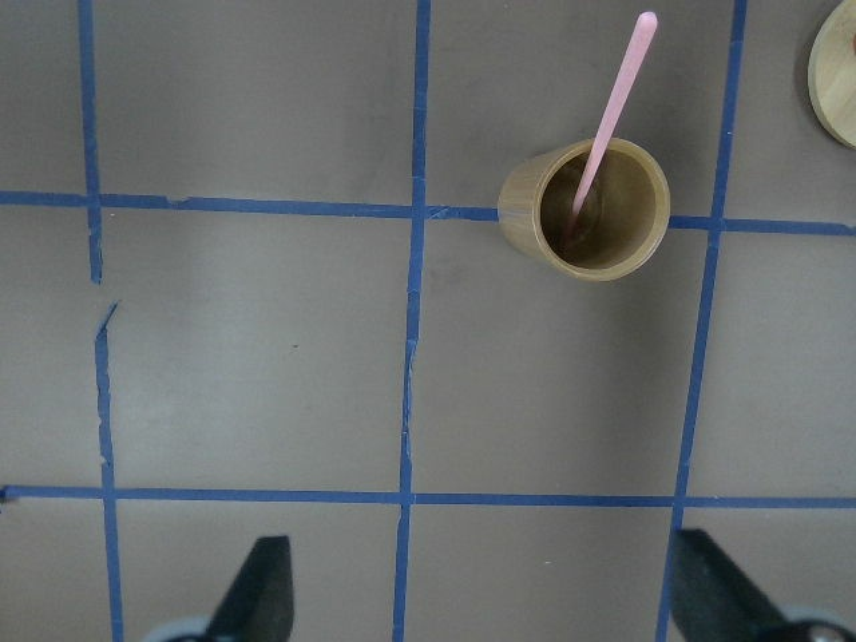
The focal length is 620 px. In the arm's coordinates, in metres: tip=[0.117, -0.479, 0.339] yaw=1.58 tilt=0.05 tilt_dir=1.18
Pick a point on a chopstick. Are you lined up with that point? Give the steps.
Chopstick: at (609, 113)
Going straight down, the gripper lands at: (426, 337)
Gap right in the picture ≈ 0.091 m
Gap up in the picture ≈ 0.141 m
Picture right, in the arm's axes = (cos(yaw), sin(yaw)) = (cos(1.58), sin(1.58)) = (-0.009, 1.000)
Picture up, in the arm's axes = (-sin(yaw), cos(yaw)) = (-1.000, -0.009)
Move = gap right × picture right + gap up × picture up = 0.091 × (-0.009, 1.000) + 0.141 × (-1.000, -0.009) = (-0.142, 0.090) m
New position = tip + move = (0.117, -0.479) + (-0.142, 0.090) = (-0.025, -0.389) m
Distance to move = √((-0.142)² + 0.090²) = 0.168 m
Lined up (within 0.02 m)? 0.168 ≥ 0.02, so no
